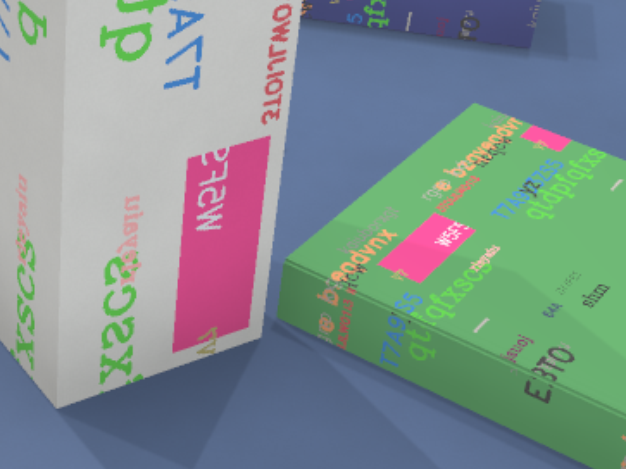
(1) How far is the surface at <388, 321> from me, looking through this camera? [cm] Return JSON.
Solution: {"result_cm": 45.9}
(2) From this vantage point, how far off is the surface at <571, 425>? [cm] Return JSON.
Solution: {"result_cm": 44.0}
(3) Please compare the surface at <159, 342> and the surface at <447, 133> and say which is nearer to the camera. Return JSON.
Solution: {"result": "surface at <159, 342>"}
